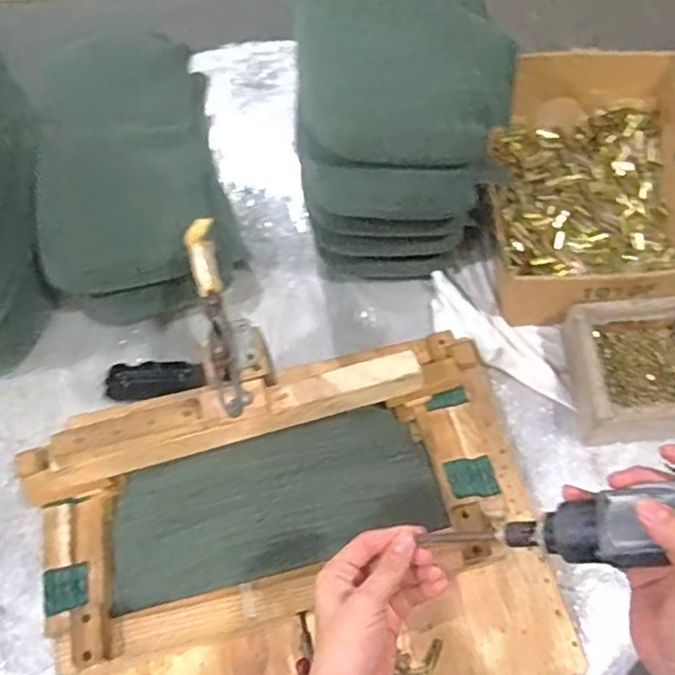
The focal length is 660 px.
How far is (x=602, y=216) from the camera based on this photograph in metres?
0.95

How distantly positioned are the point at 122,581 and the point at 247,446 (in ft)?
0.64

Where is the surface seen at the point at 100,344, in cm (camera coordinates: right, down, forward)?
(-31.4, 1.3, 92.5)

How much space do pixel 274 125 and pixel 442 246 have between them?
421 millimetres

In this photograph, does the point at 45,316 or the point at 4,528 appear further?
the point at 45,316

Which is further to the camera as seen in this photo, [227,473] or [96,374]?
[96,374]

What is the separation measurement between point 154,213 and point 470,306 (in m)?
0.44

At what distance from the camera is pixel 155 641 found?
687 mm

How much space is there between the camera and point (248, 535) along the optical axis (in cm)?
72.3

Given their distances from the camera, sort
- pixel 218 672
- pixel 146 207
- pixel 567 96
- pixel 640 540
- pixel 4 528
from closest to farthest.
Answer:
pixel 640 540
pixel 218 672
pixel 4 528
pixel 146 207
pixel 567 96

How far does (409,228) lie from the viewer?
813 millimetres

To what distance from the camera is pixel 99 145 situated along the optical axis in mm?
984

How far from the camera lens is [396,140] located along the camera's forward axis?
73.1cm

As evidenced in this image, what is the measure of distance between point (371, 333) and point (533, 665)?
471 millimetres

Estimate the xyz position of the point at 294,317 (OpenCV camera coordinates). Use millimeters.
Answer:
(-56, -25, 926)

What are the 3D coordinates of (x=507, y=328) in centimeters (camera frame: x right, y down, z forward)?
(22.8, -1.1, 87.1)

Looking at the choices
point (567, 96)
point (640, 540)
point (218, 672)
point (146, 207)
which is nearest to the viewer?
point (640, 540)

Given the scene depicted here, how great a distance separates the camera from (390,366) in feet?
2.41

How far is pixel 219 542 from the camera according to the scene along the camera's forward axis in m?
0.72

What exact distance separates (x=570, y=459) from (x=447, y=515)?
0.605ft

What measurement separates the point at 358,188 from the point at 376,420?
0.27 m

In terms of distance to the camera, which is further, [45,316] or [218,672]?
[45,316]

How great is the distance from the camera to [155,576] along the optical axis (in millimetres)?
707
